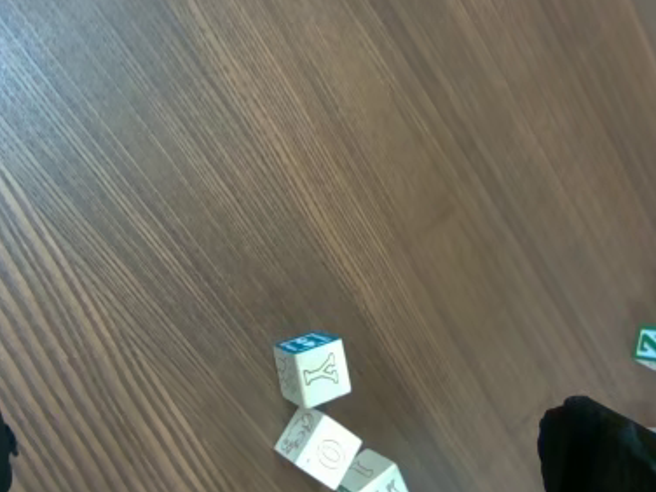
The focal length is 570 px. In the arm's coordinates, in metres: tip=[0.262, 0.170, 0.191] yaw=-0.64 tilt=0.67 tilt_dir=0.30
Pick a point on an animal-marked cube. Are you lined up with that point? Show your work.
Animal-marked cube: at (311, 365)
Going straight down, the gripper lands at: (102, 318)
Gap right in the image ≈ 0.103 m
Gap up in the image ≈ -0.024 m
Image right, in the arm's axes = (cos(yaw), sin(yaw)) = (cos(-0.64), sin(-0.64)) = (0.802, -0.597)
Image up, in the arm's axes = (-sin(yaw), cos(yaw)) = (0.597, 0.802)
Move = gap right × image right + gap up × image up = 0.103 × (0.802, -0.597) + (-0.024) × (0.597, 0.802) = (0.068, -0.081) m
Goal = tip + move = (0.262, 0.170) + (0.068, -0.081) = (0.330, 0.089) m
Length of the move = √(0.068² + (-0.081)²) = 0.106 m
Lined up (within 0.02 m)? 0.106 ≥ 0.02, so no
